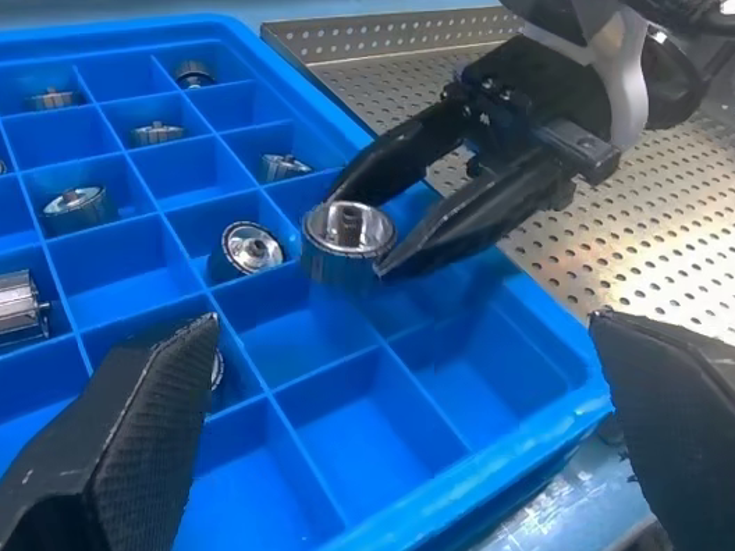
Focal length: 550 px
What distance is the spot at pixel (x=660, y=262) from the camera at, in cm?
37.0 cm

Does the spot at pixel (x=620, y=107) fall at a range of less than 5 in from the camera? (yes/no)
No

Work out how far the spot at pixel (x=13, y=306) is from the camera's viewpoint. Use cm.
20.8 cm

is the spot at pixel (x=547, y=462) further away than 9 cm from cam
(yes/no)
Yes

